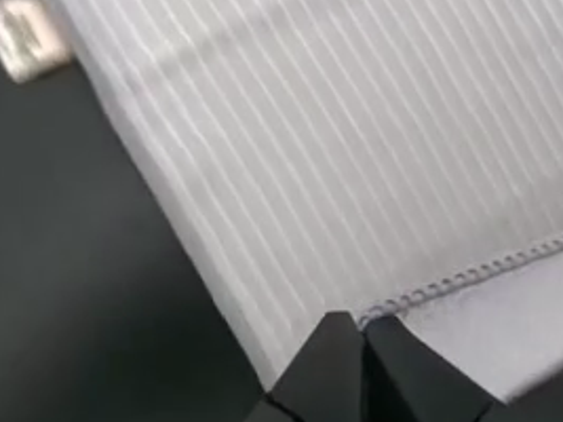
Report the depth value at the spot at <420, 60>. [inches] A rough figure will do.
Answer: Approx. 10 inches
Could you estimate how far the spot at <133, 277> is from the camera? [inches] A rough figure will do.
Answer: Approx. 9 inches
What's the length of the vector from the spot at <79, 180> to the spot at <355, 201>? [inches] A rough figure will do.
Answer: Approx. 4 inches
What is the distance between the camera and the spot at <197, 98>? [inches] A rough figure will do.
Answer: Approx. 9 inches
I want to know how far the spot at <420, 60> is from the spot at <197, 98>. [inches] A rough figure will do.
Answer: Approx. 3 inches
